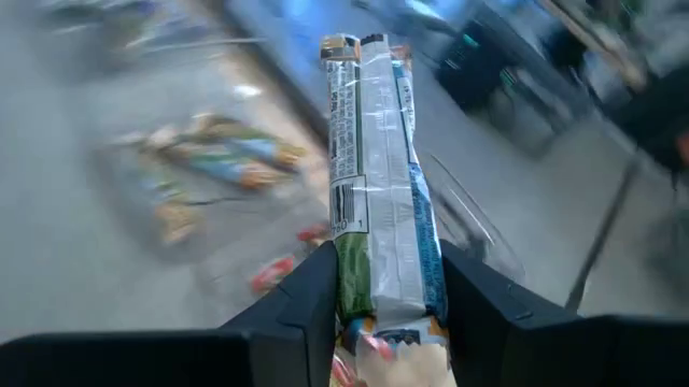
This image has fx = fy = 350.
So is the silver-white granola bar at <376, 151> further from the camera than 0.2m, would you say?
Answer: no
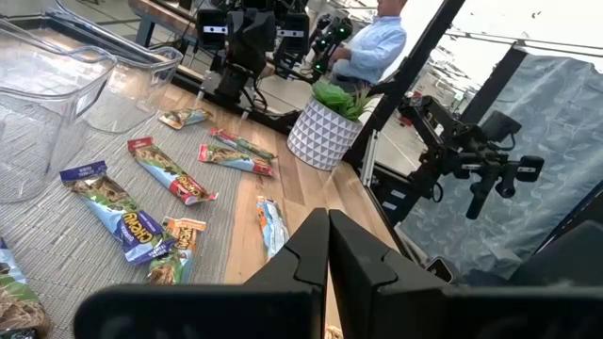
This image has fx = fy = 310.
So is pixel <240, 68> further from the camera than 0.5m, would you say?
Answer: yes
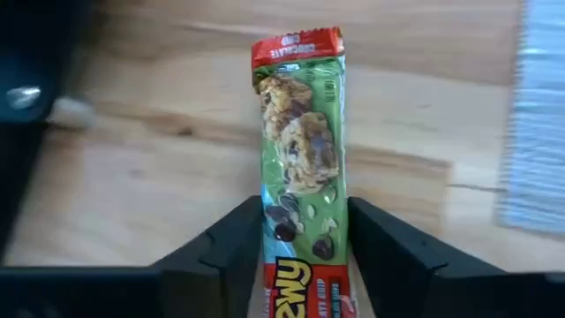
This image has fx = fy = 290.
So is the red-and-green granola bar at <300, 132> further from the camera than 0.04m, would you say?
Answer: yes
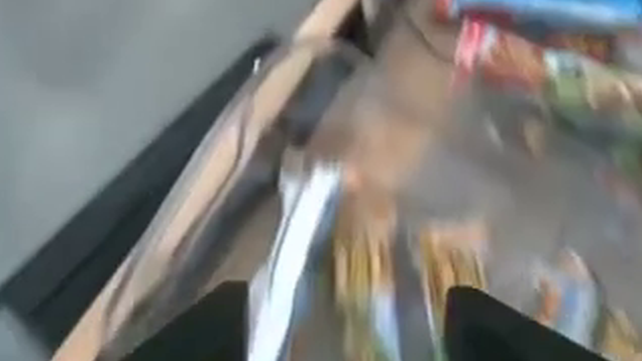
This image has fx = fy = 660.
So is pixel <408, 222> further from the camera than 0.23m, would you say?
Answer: yes
